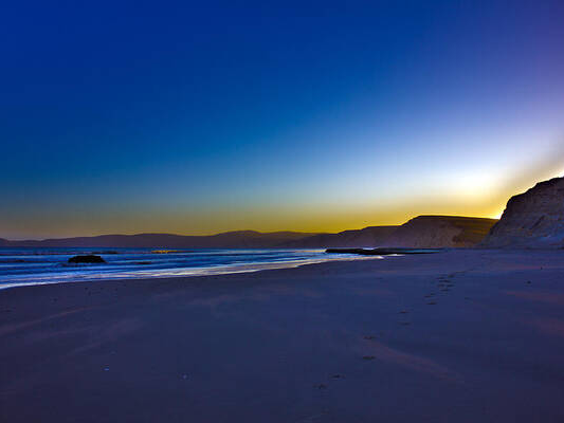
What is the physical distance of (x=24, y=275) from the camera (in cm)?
1674

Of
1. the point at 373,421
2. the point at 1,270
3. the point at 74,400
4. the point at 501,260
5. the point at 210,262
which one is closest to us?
the point at 373,421

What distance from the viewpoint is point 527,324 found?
4.25 m

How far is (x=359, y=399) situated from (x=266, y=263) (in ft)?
81.8

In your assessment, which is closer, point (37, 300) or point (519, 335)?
point (519, 335)

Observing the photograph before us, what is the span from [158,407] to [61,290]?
32.1 ft

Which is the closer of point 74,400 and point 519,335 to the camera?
point 74,400

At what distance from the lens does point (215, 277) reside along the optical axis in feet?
45.3

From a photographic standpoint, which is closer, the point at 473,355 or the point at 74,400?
the point at 74,400

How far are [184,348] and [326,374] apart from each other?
1.80 meters

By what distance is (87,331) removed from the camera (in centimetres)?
479

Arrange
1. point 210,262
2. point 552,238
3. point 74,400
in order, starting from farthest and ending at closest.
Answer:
1. point 552,238
2. point 210,262
3. point 74,400

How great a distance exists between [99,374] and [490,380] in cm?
347

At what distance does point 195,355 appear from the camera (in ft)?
11.7

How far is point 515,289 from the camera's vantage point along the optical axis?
7.02 m

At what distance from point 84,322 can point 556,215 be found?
48824 millimetres

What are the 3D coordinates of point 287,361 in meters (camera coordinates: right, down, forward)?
(0.05, 1.52, 3.32)

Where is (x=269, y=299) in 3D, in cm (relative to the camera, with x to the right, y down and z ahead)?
(-29, 196, 723)

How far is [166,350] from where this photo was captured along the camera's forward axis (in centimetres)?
379

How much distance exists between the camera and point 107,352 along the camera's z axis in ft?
12.4

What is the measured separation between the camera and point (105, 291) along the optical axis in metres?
9.69

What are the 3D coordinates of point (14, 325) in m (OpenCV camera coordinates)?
(-4.49, 1.91, 5.37)

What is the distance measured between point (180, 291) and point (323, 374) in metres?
7.24
